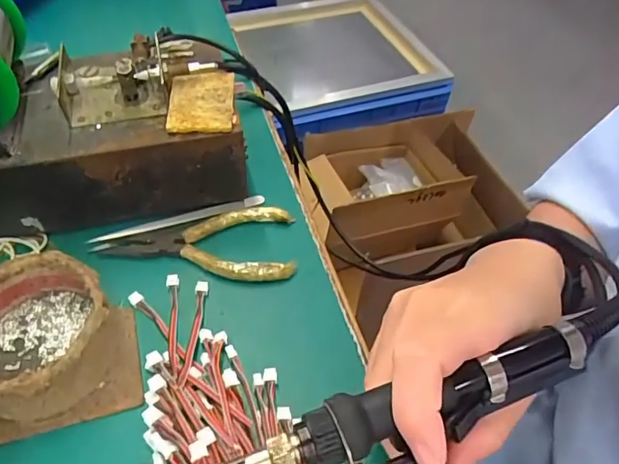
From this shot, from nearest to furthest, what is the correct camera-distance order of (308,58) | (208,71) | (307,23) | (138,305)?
(138,305), (208,71), (308,58), (307,23)

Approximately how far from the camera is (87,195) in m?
0.318

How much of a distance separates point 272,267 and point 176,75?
14.6cm

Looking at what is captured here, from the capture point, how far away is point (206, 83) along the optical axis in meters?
0.333

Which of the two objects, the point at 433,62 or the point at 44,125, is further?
the point at 433,62

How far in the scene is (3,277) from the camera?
0.909 ft

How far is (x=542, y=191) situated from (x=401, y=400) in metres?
0.260

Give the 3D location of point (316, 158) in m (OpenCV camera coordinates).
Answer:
(0.014, -0.143, 0.961)

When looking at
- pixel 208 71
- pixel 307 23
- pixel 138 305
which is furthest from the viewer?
pixel 307 23

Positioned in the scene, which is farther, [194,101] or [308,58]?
[308,58]

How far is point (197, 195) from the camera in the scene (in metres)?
0.349

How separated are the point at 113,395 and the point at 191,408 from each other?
50 mm

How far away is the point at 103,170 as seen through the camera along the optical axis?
1.011 ft

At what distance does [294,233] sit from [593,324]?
200 mm

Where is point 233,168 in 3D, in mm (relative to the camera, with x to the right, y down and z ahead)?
(-53, -44, 338)

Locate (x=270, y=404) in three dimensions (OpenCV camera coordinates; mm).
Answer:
(-21, 94, 270)

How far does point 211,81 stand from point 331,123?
741 millimetres

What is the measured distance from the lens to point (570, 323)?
20.8cm

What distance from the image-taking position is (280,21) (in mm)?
1283

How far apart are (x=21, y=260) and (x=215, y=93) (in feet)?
0.520

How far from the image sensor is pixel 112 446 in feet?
0.837

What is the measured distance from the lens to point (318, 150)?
960mm

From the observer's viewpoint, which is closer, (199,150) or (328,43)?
(199,150)
